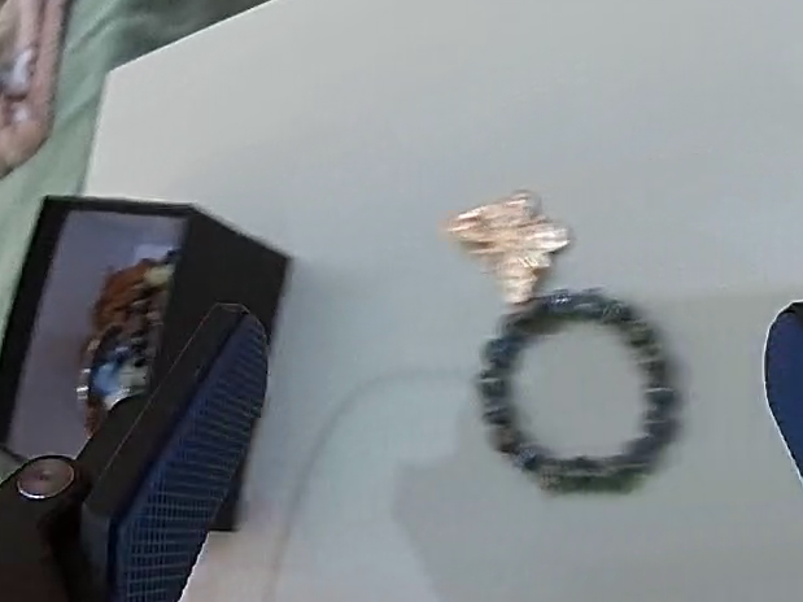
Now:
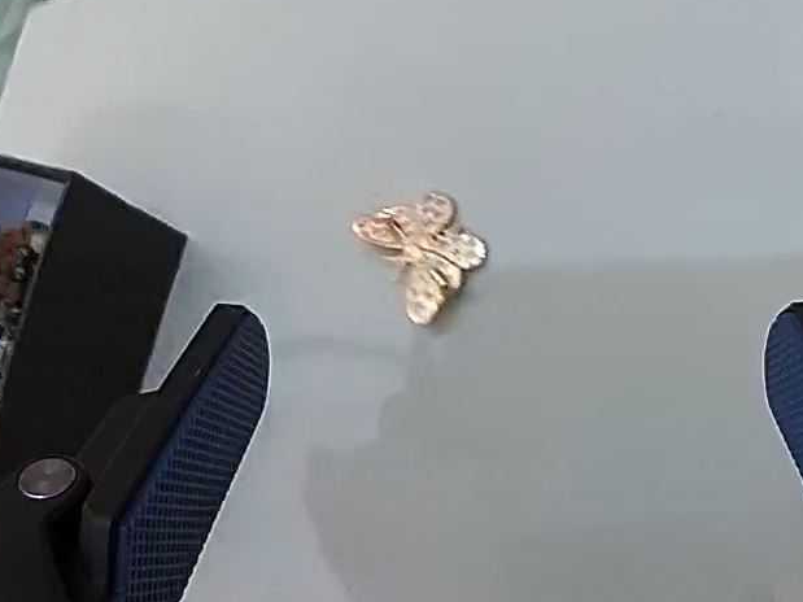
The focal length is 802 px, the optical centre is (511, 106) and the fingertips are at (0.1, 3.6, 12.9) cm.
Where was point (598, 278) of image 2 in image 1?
[668, 253]
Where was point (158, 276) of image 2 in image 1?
[272, 294]
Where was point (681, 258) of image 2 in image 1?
[738, 237]
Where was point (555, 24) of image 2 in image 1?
[603, 39]
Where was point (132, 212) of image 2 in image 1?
[240, 238]
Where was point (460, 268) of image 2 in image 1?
[547, 252]
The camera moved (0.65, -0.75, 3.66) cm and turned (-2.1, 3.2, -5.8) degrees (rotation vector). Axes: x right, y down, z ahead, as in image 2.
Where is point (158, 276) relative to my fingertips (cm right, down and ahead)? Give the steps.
In image 1: (272, 294)
Lens distortion: too large to triangulate
Estimated depth ≈ 25.6 cm
Right of the camera ≈ -12.3 cm
Down from the camera ≈ 5.9 cm
Offset = (right, down, depth) - fingertips = (-12.3, 5.9, 25.6) - (0.1, 3.6, 12.9) = (-12.4, 2.3, 12.7) cm
Would the fingertips close on that exact spot? no
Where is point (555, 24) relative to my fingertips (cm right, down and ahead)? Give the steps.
In image 1: (603, 39)
Lens distortion: too large to triangulate
Estimated depth ≈ 25.6 cm
Right of the camera = (x - centre x) * depth / focal length = (555 - 511) * 25.6 / 802 = 1.4 cm
Down from the camera = (y - centre y) * depth / focal length = (24 - 106) * 25.6 / 802 = -2.6 cm
Offset = (right, down, depth) - fingertips = (1.4, -2.6, 25.6) - (0.1, 3.6, 12.9) = (1.3, -6.2, 12.7) cm
Would the fingertips close on that exact spot? no
